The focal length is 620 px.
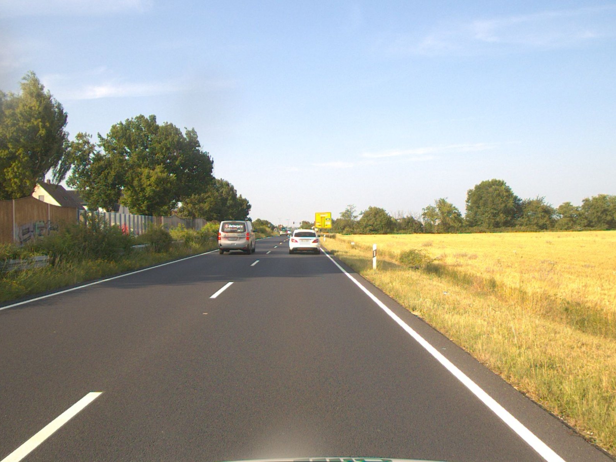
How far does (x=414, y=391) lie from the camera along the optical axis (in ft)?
19.7

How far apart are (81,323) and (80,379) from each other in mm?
4110

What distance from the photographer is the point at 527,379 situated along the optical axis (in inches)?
247

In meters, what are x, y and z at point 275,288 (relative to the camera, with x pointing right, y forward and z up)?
(-0.83, 16.13, -1.41)

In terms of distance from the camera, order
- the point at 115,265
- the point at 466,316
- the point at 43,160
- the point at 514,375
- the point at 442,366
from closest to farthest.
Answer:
the point at 514,375, the point at 442,366, the point at 466,316, the point at 115,265, the point at 43,160

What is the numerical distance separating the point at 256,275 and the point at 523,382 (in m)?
15.1

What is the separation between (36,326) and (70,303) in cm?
290

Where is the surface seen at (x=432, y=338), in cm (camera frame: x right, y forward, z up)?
(179, 895, -147)

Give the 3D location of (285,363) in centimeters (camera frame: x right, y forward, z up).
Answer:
(-26, 721, -146)

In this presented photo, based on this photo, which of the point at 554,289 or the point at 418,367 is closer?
the point at 418,367

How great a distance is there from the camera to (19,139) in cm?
4842

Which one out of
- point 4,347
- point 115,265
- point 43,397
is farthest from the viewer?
point 115,265

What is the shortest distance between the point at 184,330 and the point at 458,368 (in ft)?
13.9

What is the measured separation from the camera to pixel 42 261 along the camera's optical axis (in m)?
17.0

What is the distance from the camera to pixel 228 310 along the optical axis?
1186cm

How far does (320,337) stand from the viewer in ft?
29.7

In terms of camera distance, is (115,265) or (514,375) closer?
(514,375)

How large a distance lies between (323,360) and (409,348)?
4.54ft

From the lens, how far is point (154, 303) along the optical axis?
42.4ft

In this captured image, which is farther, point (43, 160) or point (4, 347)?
point (43, 160)

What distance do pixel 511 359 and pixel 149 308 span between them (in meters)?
7.35

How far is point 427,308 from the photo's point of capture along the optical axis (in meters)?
11.6

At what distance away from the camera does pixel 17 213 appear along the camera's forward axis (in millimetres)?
43076
